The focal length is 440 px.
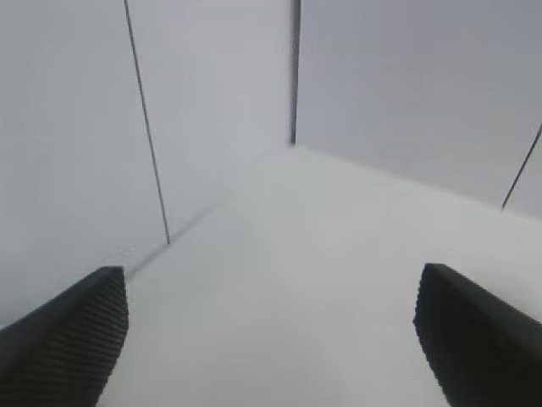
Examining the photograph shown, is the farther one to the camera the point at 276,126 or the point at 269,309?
the point at 276,126

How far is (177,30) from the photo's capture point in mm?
544

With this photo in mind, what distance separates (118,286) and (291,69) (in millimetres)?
782

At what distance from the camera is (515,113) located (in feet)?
2.173

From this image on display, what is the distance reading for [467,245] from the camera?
0.688 meters

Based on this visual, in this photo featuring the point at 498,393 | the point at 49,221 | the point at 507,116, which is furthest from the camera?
the point at 507,116

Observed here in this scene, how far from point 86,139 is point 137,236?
0.589 ft

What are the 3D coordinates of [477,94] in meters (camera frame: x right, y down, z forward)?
(0.310, -0.151, 0.680)

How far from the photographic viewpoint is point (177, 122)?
603 mm

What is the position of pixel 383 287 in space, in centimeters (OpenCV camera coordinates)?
(14.8, 13.3, 61.1)

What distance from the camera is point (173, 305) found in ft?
1.884

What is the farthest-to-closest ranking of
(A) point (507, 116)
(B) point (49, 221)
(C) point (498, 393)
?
(A) point (507, 116), (B) point (49, 221), (C) point (498, 393)

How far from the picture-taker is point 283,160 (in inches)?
34.25

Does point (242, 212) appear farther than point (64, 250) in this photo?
Yes

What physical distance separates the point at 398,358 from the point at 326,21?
1.830 ft

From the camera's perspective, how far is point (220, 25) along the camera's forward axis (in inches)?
24.24

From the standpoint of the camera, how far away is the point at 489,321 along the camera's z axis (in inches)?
3.58

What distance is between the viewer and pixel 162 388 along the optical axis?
479 mm

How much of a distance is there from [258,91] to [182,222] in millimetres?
265

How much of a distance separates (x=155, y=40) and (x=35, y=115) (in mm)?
169

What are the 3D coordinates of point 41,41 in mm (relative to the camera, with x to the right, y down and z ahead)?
(-213, -137, 398)

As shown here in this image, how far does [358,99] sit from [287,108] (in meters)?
0.156

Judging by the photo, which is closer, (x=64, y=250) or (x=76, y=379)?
(x=76, y=379)
